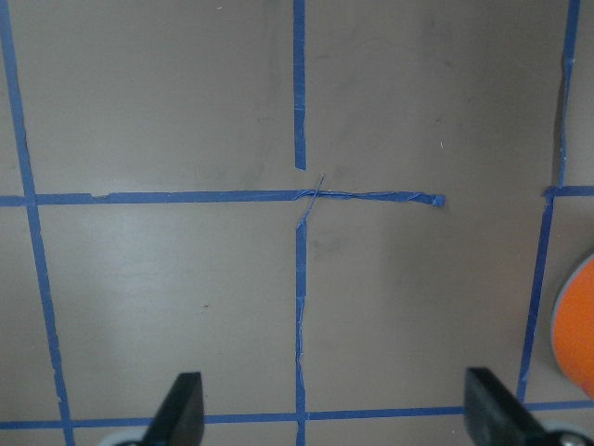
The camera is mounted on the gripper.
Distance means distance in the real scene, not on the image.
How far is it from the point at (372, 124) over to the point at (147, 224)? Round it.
22 cm
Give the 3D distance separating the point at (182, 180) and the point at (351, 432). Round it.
31 cm
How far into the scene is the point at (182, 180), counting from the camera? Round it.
39 cm
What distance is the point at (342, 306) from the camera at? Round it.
42 cm
